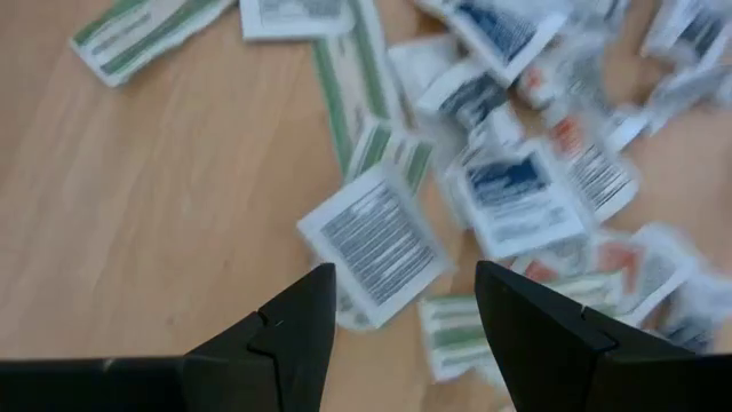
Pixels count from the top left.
Which way the white printed packet at x=276, y=18 moves to reach the small packet at x=690, y=32, left or right in the image: right.
Looking at the gripper, you'd find the green-striped strip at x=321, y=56 off to the left in this shot.
